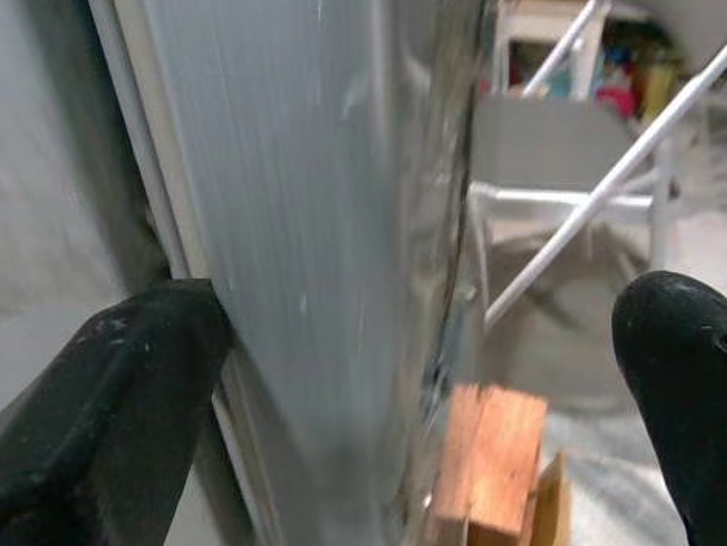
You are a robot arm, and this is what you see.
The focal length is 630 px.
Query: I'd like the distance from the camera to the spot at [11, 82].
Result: approx. 7.7 cm
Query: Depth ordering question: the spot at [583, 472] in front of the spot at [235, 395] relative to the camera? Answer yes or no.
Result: no
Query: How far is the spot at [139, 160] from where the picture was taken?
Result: approx. 8.7 cm
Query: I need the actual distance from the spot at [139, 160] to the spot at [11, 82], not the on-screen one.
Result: approx. 1.7 cm
